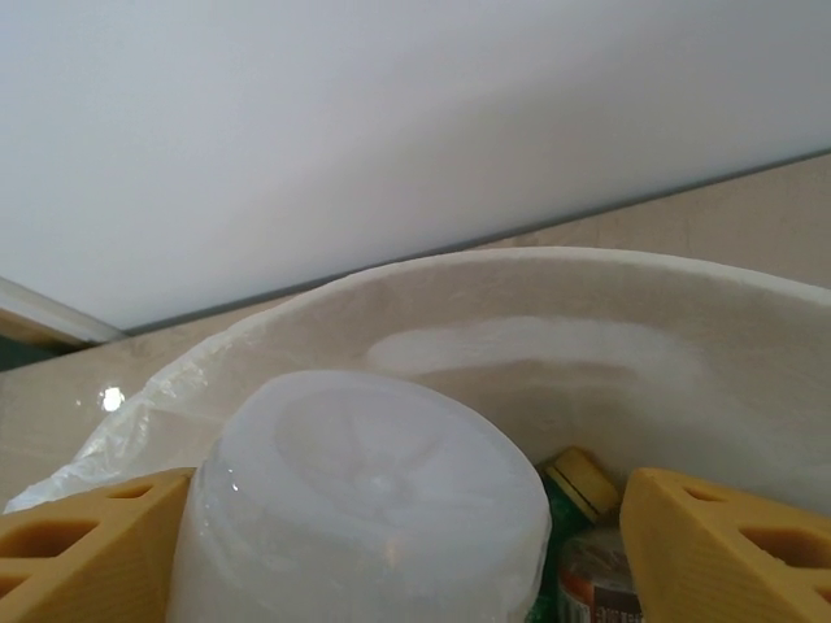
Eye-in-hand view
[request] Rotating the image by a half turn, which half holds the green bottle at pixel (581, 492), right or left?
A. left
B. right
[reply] A.
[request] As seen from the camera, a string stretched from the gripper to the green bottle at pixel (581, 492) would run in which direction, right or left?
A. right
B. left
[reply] A.
